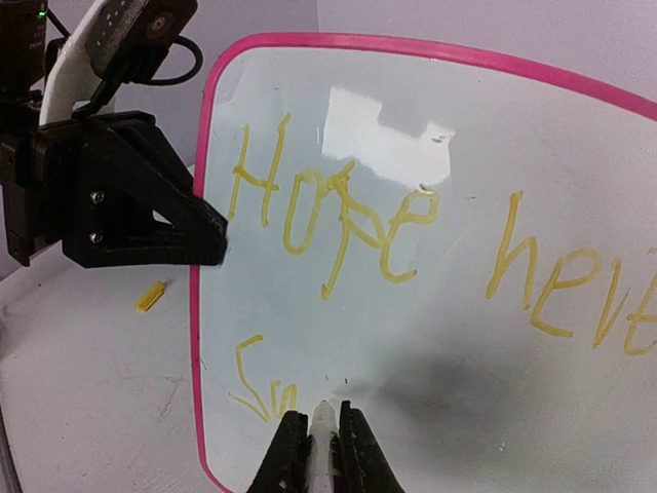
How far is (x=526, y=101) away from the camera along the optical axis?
0.094 metres

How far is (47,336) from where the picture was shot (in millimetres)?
342

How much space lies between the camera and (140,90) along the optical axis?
484 mm

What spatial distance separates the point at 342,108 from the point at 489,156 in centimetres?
5.4

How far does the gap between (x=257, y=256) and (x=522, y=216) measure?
0.107m

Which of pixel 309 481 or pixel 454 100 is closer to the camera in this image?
pixel 309 481

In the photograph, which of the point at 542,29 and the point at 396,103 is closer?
the point at 396,103

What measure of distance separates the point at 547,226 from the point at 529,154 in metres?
0.025

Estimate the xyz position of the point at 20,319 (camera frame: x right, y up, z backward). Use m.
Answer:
(-0.415, -0.101, -0.360)

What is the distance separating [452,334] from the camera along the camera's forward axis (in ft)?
0.407

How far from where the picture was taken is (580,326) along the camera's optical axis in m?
0.102

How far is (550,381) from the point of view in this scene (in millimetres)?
110

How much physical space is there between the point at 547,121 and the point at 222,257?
142 mm

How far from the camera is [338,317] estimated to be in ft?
0.468

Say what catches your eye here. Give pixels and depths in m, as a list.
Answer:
- whiteboard [441, 339]: 0.126 m
- marker [324, 437]: 0.082 m

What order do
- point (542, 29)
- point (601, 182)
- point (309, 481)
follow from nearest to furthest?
point (309, 481) < point (601, 182) < point (542, 29)

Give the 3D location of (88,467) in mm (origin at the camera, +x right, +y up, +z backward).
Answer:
(-213, -203, -233)

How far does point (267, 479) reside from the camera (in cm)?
6.1
